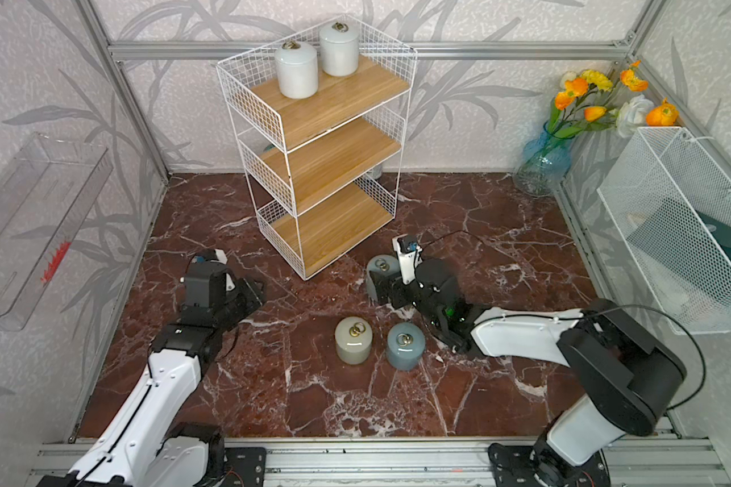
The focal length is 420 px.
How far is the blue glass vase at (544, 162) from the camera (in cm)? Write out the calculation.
Edges: (528, 194), (561, 129)
Real span ≈ 19.9 cm
Span in pixels = √((561 - 528)² + (194 - 129)²) = 73 px
Distance = focal length × real span / span in pixels = 420 × 19.9 / 73 = 114.5 cm
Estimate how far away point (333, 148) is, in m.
0.937
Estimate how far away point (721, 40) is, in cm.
75.8
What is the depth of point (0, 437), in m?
0.690
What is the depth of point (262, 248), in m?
1.060
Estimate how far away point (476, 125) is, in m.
1.166
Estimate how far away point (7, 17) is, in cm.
70.6
